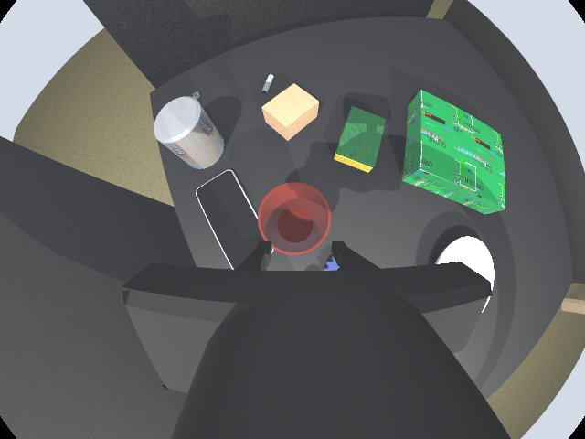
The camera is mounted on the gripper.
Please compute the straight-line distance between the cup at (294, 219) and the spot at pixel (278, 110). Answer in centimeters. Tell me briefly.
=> 16.6 cm or so.
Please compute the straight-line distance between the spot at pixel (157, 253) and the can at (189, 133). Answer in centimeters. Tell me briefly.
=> 66.8 cm or so.
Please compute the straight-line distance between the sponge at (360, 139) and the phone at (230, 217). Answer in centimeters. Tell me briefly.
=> 23.0 cm or so.
